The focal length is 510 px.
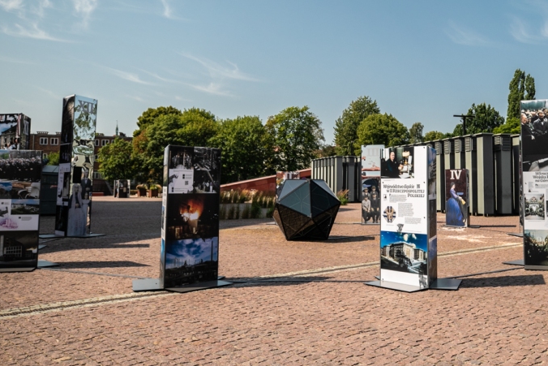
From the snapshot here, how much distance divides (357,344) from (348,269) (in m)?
5.20

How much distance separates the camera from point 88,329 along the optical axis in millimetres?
6220

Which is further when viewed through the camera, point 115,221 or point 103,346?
point 115,221

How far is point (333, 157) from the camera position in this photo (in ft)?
152

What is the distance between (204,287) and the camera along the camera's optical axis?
28.5 ft

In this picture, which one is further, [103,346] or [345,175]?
[345,175]

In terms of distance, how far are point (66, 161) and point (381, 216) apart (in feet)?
37.8

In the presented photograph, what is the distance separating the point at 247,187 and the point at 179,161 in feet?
112

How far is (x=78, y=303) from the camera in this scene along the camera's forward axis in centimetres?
756

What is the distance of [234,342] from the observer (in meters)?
5.74

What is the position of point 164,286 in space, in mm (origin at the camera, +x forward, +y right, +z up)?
(8602, -1819, -1706)

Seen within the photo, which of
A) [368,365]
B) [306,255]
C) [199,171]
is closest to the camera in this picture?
[368,365]

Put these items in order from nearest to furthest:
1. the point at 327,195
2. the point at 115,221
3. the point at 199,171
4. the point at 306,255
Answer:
the point at 199,171 < the point at 306,255 < the point at 327,195 < the point at 115,221

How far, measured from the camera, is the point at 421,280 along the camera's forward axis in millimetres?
8676

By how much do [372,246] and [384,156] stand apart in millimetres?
6181

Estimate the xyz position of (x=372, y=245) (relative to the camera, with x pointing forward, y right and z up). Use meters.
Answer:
(15.10, 2.93, -1.85)

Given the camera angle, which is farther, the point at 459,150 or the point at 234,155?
the point at 234,155

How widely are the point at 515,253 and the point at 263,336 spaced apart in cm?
961

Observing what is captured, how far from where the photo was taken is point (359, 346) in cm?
555

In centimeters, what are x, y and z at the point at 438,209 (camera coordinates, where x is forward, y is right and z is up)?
(2982, 974, -158)

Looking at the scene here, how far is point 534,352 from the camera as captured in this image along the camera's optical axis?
532 centimetres

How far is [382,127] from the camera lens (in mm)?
66558

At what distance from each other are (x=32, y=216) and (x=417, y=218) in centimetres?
762
